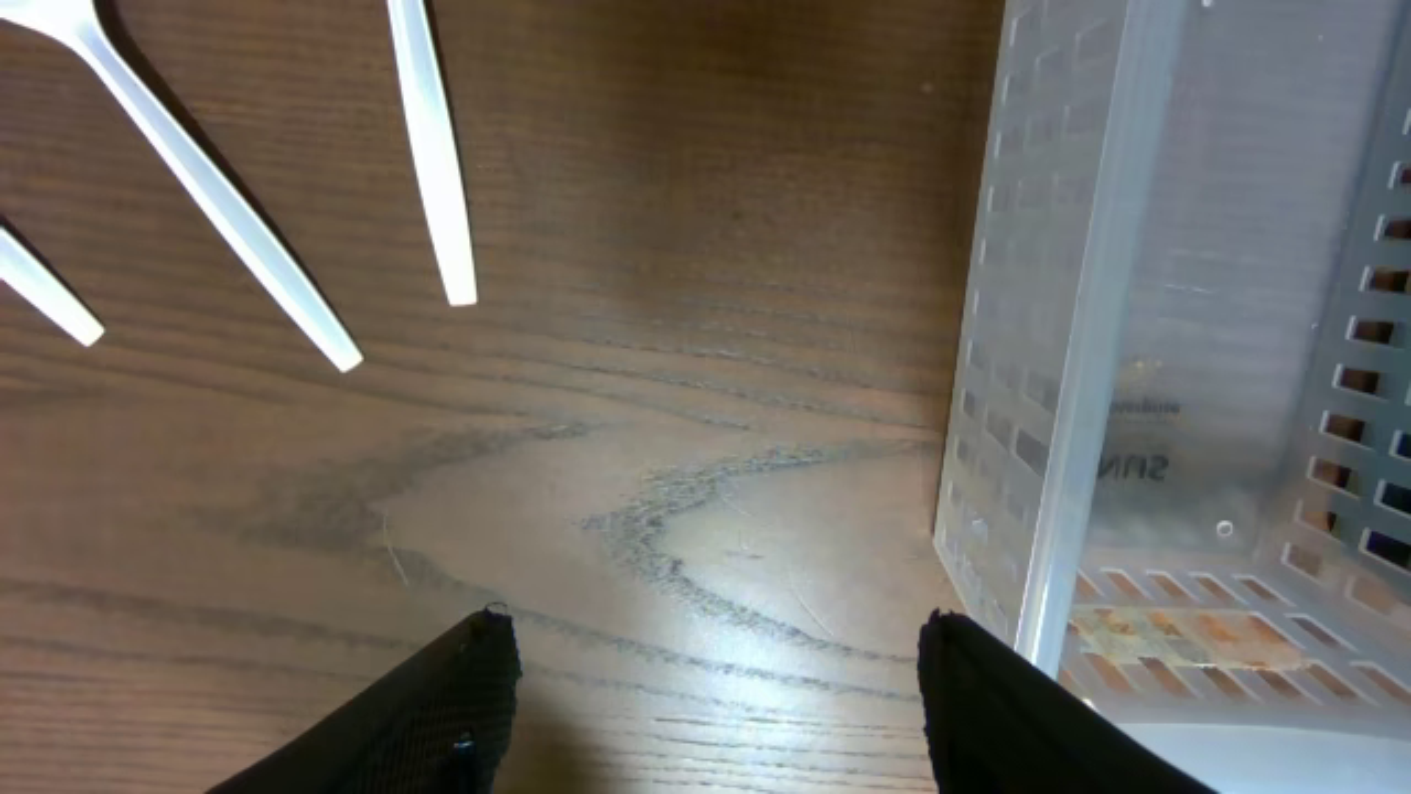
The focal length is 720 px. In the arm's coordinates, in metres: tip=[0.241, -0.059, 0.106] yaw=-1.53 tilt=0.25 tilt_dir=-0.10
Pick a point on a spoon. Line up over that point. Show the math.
Spoon: at (256, 239)
Where the gripper would land: (694, 430)
Offset right in the picture: about -0.121 m
Offset up in the picture: about 0.054 m
Picture right, in the arm's axes = (cos(yaw), sin(yaw)) = (cos(-1.53), sin(-1.53)) = (0.041, -0.999)
Picture up, in the arm's axes = (-sin(yaw), cos(yaw)) = (0.999, 0.041)
Move = offset right * picture right + offset up * picture up = -0.121 * (0.041, -0.999) + 0.054 * (0.999, 0.041) = (0.049, 0.123) m
Goal = tip + move = (0.241, -0.059) + (0.049, 0.123) = (0.290, 0.064) m
Distance to move = sqrt(0.049^2 + 0.123^2) = 0.132 m
Lined up before the move (within 0.02 m)? 0.132 >= 0.02, so no
